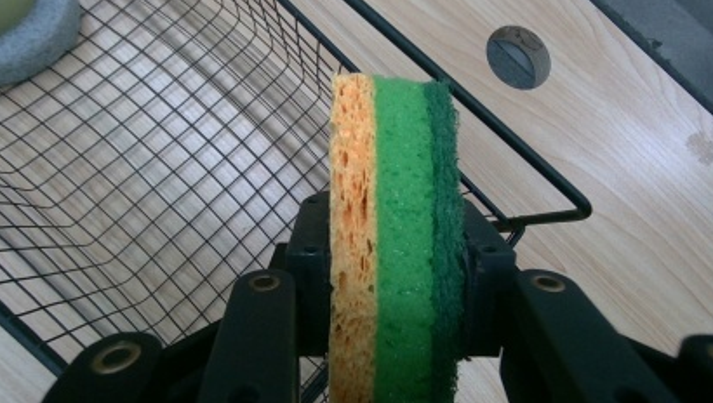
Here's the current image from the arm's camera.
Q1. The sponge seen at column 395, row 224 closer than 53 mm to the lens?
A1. No

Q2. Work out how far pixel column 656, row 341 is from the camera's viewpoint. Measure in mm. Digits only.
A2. 242

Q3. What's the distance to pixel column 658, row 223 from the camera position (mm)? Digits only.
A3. 259

